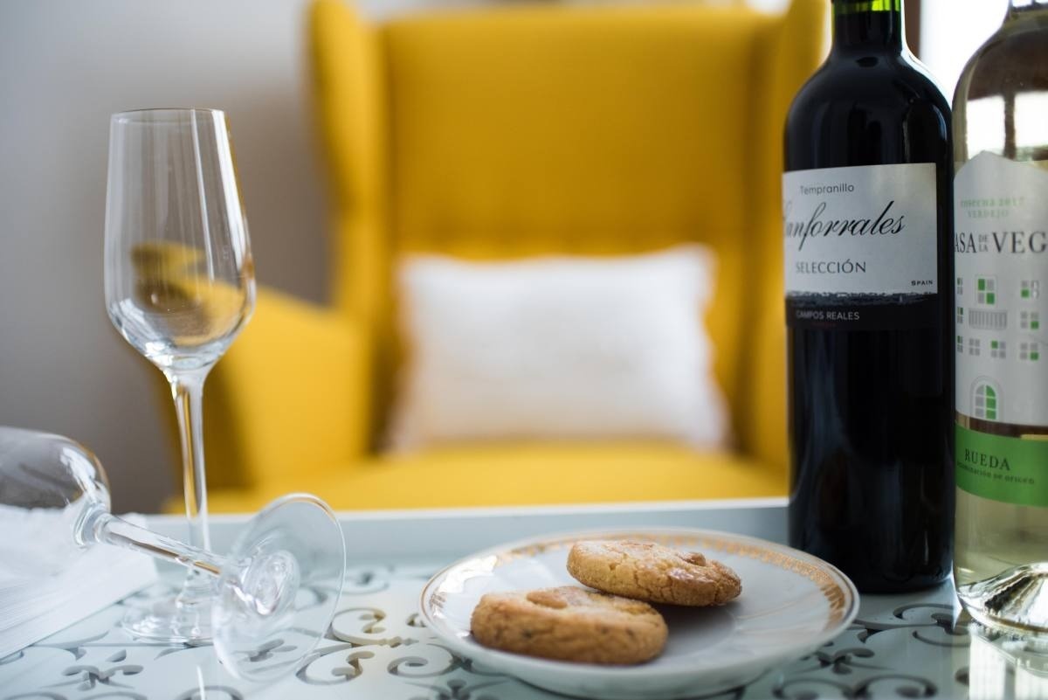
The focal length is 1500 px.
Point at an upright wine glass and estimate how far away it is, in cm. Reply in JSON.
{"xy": [176, 294], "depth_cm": 62.0}
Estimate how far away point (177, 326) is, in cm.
62.6
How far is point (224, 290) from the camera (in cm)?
62.2
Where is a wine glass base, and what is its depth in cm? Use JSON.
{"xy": [279, 588], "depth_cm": 56.3}
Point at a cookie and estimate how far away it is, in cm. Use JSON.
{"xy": [569, 626], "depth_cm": 52.7}
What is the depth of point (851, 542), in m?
0.61
